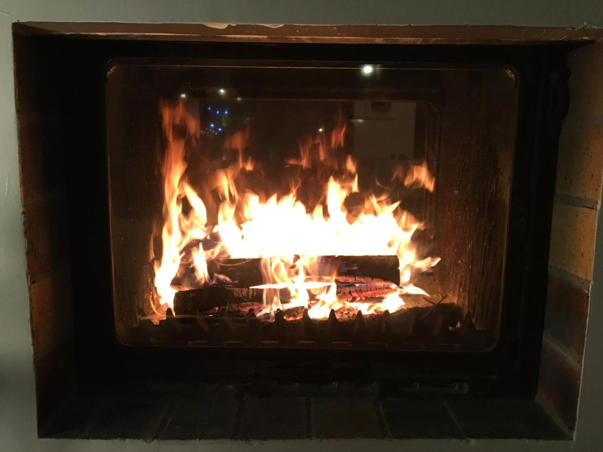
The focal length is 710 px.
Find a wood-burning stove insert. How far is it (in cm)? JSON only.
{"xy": [340, 141], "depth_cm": 103.3}
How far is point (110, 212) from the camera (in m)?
1.005
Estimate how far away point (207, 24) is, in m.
0.868
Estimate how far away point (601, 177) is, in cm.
89.6
